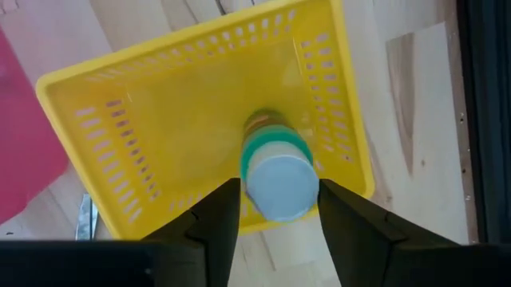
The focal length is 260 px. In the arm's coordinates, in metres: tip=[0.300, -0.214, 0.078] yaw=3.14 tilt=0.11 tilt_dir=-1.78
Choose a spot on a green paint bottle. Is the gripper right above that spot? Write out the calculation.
Green paint bottle: pixel (274, 172)
Where the gripper would land: (280, 188)
Error right in the picture ≈ -0.004 m
Error up in the picture ≈ 0.012 m
Picture right, in the arm's axes = (cos(yaw), sin(yaw)) = (cos(3.14), sin(3.14)) = (-1.000, 0.002)
Picture up, in the arm's axes = (-sin(yaw), cos(yaw)) = (-0.002, -1.000)
Move = error right × picture right + error up × picture up = -0.004 × (-1.000, 0.002) + 0.012 × (-0.002, -1.000) = (0.004, -0.012) m
Target = tip + move = (0.300, -0.214) + (0.004, -0.012) = (0.304, -0.226) m
Distance to move = √(0.004² + (-0.012)²) = 0.013 m
Lined up (within 0.02 m)? 0.013 < 0.02, so yes
